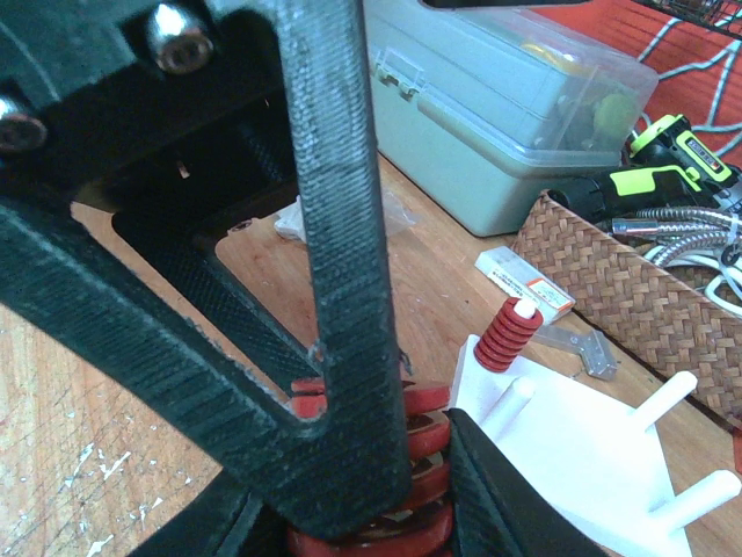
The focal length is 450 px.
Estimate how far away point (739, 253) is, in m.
0.418
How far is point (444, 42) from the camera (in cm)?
50.7
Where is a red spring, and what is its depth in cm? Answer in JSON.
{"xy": [508, 333], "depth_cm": 31.8}
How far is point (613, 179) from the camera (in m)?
0.456
